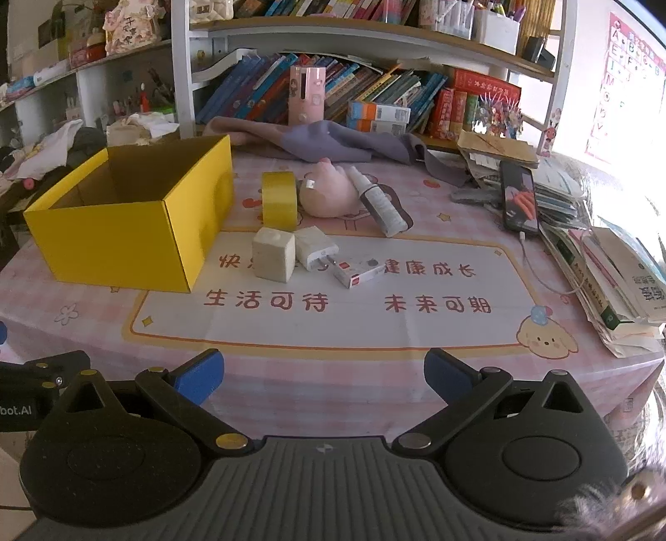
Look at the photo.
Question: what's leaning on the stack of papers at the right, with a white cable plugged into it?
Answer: a black smartphone

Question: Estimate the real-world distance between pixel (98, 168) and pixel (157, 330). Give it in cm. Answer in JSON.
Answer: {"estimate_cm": 32.4}

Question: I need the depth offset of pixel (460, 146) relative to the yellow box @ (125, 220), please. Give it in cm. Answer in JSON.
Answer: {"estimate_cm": 28.9}

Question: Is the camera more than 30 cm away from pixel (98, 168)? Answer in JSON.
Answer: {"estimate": true}

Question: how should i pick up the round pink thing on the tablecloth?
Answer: gently, around its rounded sides

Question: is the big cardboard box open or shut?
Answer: it's open at the top.

